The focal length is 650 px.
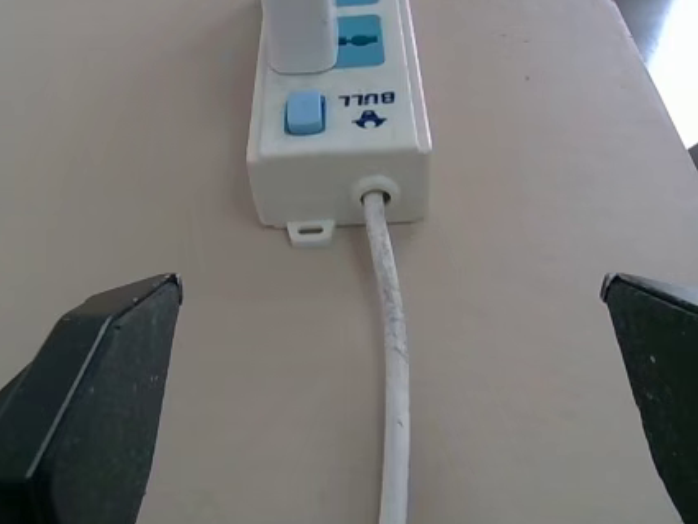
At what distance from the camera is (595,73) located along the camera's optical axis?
263mm

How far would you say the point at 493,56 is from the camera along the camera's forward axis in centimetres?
27.2

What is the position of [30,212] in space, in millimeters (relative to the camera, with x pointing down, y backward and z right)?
(-18, -231, -115)

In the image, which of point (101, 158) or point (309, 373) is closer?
point (309, 373)

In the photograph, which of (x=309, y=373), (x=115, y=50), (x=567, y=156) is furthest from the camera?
(x=115, y=50)

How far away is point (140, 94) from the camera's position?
267 mm

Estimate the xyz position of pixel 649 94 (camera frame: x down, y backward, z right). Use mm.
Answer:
(-66, -254, 117)

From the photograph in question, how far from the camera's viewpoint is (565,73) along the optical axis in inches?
10.38

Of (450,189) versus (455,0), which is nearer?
(450,189)

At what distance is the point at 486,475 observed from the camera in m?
0.166

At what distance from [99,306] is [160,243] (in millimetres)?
141

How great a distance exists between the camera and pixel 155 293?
9.1 centimetres

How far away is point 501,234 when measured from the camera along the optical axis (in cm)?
21.5

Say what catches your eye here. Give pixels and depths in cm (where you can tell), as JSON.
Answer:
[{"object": "cord", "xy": [394, 395]}, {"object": "blue switch", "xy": [303, 112], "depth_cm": 19.9}]

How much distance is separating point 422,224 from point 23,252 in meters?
0.137

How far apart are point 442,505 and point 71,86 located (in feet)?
0.743

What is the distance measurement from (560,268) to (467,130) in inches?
2.71

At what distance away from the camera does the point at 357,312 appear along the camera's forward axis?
198mm
